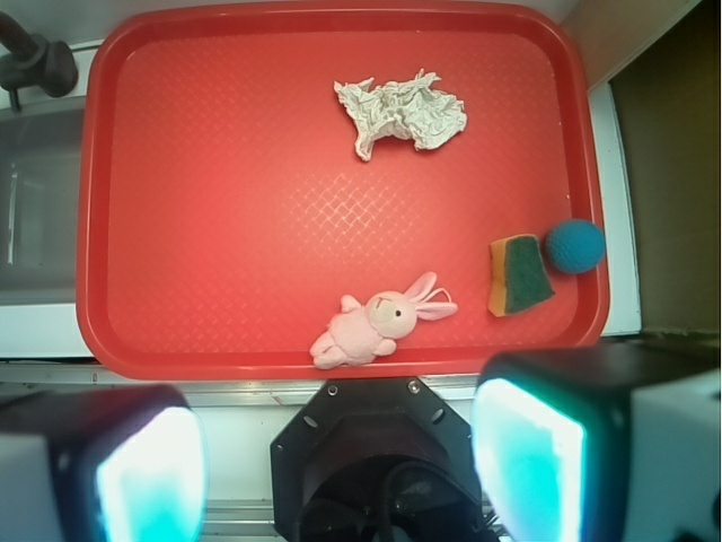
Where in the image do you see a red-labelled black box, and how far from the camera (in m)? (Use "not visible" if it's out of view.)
not visible

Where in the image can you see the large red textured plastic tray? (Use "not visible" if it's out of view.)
[202, 168]

